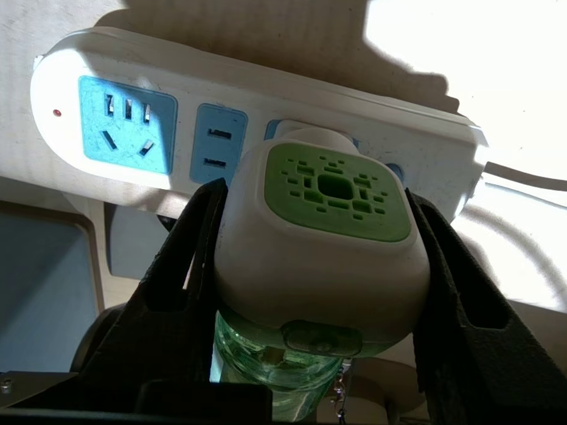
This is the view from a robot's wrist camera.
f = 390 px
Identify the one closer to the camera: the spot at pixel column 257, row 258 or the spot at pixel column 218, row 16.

spot at pixel column 257, row 258

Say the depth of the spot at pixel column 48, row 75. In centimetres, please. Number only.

13.1

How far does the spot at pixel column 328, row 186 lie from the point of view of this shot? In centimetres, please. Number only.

9.5

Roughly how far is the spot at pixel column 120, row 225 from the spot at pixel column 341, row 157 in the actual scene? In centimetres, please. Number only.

86.4

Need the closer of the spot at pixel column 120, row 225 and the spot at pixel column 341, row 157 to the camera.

spot at pixel column 341, row 157

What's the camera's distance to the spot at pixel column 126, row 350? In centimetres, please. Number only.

6.6

